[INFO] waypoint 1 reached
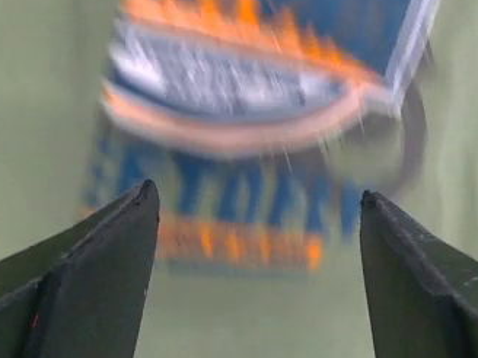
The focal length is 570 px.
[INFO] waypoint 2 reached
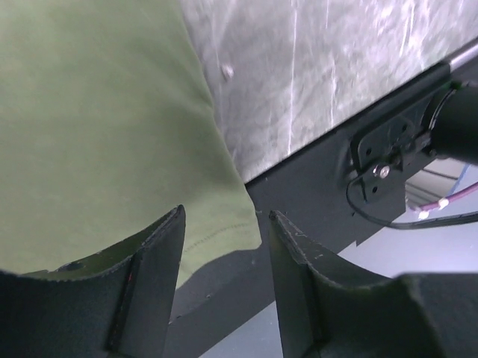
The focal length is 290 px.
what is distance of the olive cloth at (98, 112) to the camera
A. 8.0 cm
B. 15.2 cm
B
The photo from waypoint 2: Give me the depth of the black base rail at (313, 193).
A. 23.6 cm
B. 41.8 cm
A
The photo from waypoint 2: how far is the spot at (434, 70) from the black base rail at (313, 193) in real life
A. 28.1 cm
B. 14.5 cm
B
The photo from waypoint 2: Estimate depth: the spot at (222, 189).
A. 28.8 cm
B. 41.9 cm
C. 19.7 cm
C
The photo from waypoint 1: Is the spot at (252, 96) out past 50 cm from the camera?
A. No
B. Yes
A
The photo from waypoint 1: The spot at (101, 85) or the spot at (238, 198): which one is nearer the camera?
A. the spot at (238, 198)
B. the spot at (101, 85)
B
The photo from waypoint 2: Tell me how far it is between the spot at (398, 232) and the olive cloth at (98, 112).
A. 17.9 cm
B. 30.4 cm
B
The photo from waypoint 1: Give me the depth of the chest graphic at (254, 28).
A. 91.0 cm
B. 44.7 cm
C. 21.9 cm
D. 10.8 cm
C
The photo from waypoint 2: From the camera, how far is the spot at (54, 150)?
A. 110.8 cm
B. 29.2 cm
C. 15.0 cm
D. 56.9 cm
C
